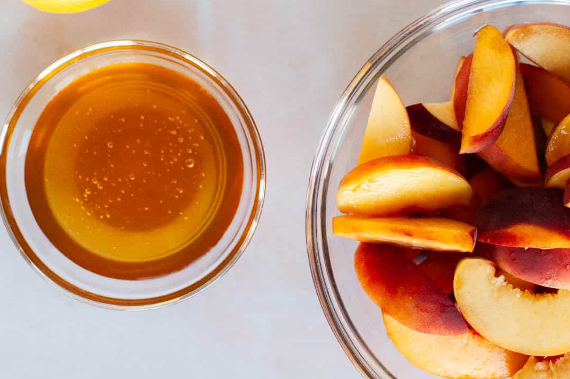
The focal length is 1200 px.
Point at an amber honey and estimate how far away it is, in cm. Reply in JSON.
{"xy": [133, 171], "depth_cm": 55.0}
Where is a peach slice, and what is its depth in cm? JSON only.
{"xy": [526, 310], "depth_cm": 47.9}
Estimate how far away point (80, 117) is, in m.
0.556
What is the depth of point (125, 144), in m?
0.552
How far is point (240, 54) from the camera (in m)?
0.560
